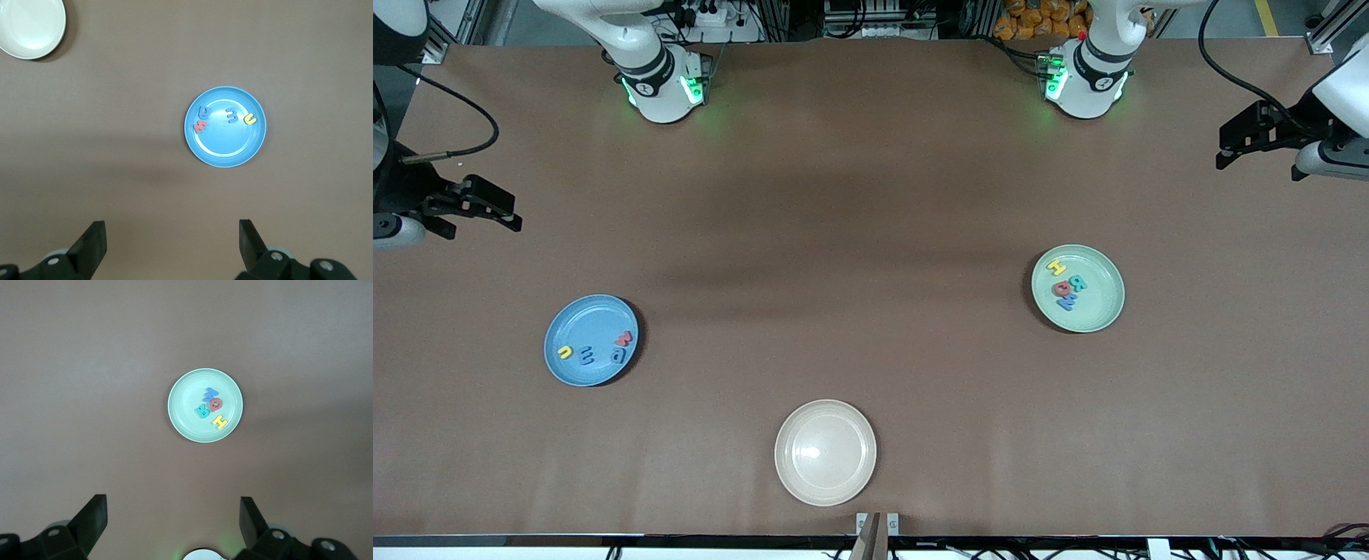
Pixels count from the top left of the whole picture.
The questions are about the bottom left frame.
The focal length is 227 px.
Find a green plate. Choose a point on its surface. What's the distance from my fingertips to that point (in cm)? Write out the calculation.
Where the fingertips would meet: at (174, 507), depth ≈ 16.4 cm
Green plate: at (189, 400), depth ≈ 61.8 cm
Ahead = object depth − fingertip depth = 61.8 − 16.4 = 45.4 cm
Right of the fingertips ≈ 1.4 cm
Down from the fingertips ≈ -12.2 cm
Distance = √(ahead² + right² + down²) = √(45.4² + 1.4² + (-12.2)²) = 47.0 cm
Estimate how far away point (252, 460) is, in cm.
65.8
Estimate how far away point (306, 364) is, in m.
0.607
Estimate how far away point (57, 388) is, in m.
0.615
